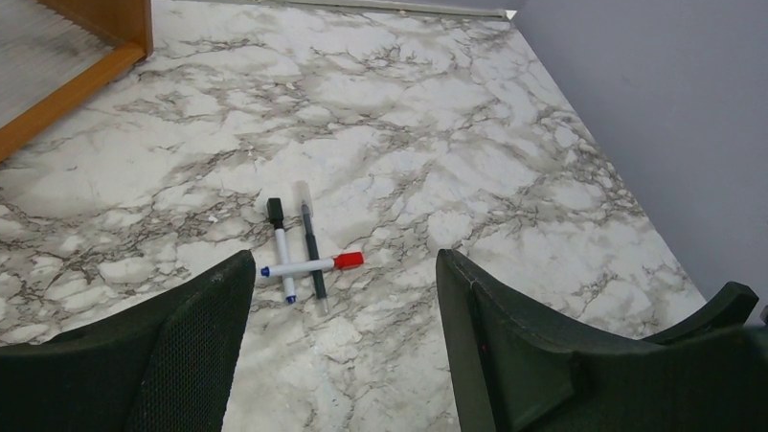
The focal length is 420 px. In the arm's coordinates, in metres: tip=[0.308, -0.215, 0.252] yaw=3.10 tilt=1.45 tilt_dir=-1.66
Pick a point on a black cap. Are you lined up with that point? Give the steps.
Black cap: pixel (273, 206)
Spot straight below the gripper: (249, 376)
Error right in the image ≈ 0.000 m
Error up in the image ≈ 0.155 m
Image right, in the arm's axes = (cos(yaw), sin(yaw)) = (cos(3.10), sin(3.10)) = (-0.999, 0.042)
Image up, in the arm's axes = (-sin(yaw), cos(yaw)) = (-0.042, -0.999)
Move = error right * image right + error up * image up = 0.000 * (-0.999, 0.042) + 0.155 * (-0.042, -0.999) = (-0.007, -0.155) m
Goal = tip + move = (0.308, -0.215) + (-0.007, -0.155) = (0.301, -0.370) m
Distance to move = sqrt((-0.007)^2 + (-0.155)^2) = 0.155 m
Lined up (within 0.02 m)? 0.155 >= 0.02, so no
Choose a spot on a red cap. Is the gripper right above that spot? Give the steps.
Red cap: pixel (349, 260)
Spot straight below the gripper: (249, 376)
Error right in the image ≈ 0.078 m
Error up in the image ≈ 0.109 m
Image right, in the arm's axes = (cos(yaw), sin(yaw)) = (cos(3.10), sin(3.10)) = (-0.999, 0.042)
Image up, in the arm's axes = (-sin(yaw), cos(yaw)) = (-0.042, -0.999)
Move = error right * image right + error up * image up = 0.078 * (-0.999, 0.042) + 0.109 * (-0.042, -0.999) = (-0.083, -0.106) m
Goal = tip + move = (0.308, -0.215) + (-0.083, -0.106) = (0.225, -0.321) m
Distance to move = sqrt((-0.083)^2 + (-0.106)^2) = 0.135 m
Lined up (within 0.02 m)? 0.135 >= 0.02, so no
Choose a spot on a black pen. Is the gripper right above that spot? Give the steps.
Black pen: pixel (321, 293)
Spot straight below the gripper: (249, 376)
Error right in the image ≈ 0.054 m
Error up in the image ≈ 0.074 m
Image right, in the arm's axes = (cos(yaw), sin(yaw)) = (cos(3.10), sin(3.10)) = (-0.999, 0.042)
Image up, in the arm's axes = (-sin(yaw), cos(yaw)) = (-0.042, -0.999)
Move = error right * image right + error up * image up = 0.054 * (-0.999, 0.042) + 0.074 * (-0.042, -0.999) = (-0.057, -0.072) m
Goal = tip + move = (0.308, -0.215) + (-0.057, -0.072) = (0.251, -0.287) m
Distance to move = sqrt((-0.057)^2 + (-0.072)^2) = 0.092 m
Lined up (within 0.02 m)? 0.092 >= 0.02, so no
